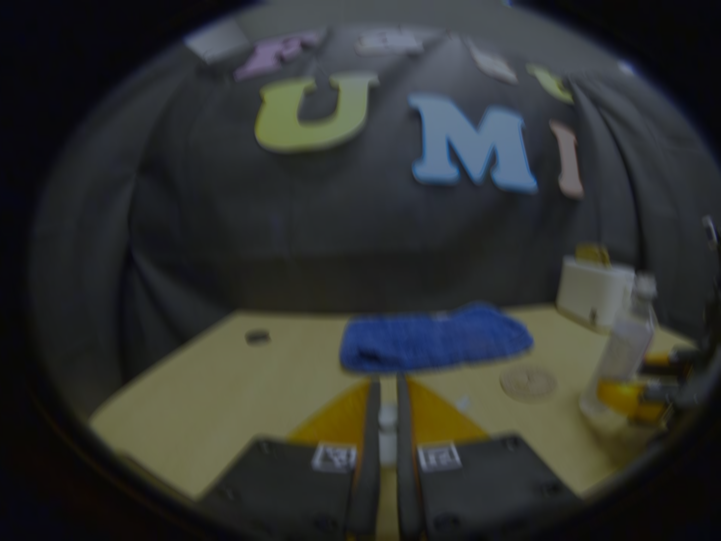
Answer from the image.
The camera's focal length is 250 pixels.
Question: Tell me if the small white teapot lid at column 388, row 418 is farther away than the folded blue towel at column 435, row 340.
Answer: No

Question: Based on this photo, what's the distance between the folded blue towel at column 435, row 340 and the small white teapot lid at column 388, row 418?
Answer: 34.5 cm

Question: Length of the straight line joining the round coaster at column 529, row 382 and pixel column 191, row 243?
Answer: 86.0 cm

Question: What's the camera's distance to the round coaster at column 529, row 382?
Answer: 26.6 cm

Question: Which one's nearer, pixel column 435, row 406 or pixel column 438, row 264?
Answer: Pixel column 435, row 406

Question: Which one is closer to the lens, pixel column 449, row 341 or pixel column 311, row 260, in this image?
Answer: Pixel column 449, row 341

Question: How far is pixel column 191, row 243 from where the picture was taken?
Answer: 56.7 cm

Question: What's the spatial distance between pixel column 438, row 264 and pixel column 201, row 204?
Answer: 68.5 cm

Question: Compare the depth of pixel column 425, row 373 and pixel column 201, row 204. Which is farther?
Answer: Pixel column 201, row 204

